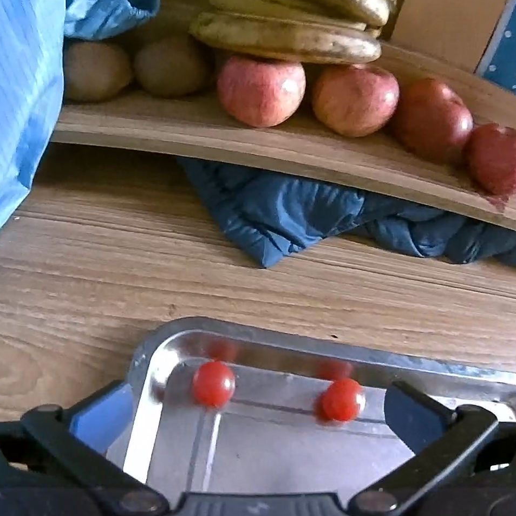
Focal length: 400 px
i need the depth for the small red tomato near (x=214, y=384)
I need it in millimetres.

approx. 214mm

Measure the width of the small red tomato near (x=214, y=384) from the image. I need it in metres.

approx. 0.024m

